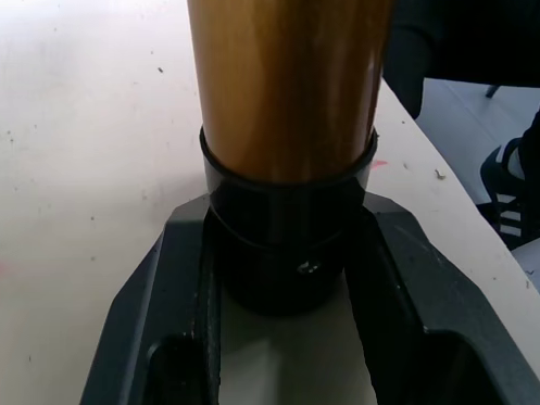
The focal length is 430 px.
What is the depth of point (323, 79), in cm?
5.6
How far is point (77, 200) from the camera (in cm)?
11.7
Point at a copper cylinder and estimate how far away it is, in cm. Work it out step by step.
Location: (289, 118)
Endpoints: (193, 41), (385, 41)
Size in pixels = 385 - 193 = 192 px
Physical size ≈ 2.7 cm
Distance from the camera = focal length * physical size / size in pixels = 430 * 2.7 / 192 = 6.0 cm
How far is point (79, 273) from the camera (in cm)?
10.1
